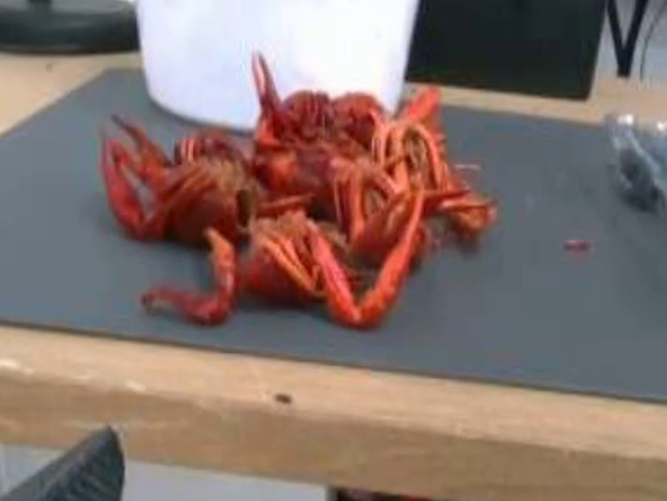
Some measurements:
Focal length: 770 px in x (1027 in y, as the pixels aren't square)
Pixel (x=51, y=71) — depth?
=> I'd estimate 65.9 centimeters.
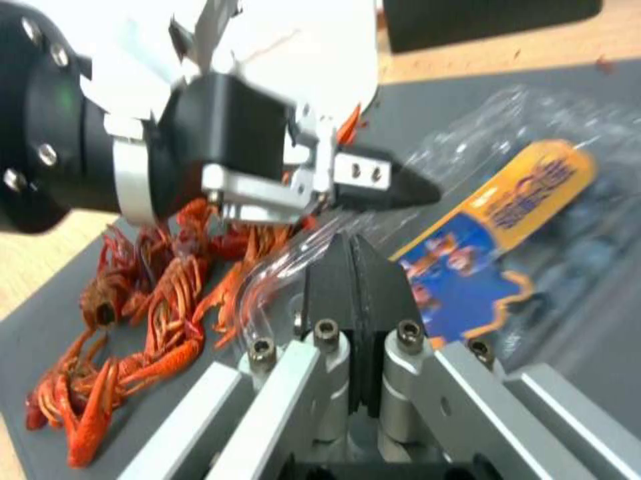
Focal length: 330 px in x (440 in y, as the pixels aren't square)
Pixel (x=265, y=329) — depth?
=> I'd estimate 19.7 centimeters.
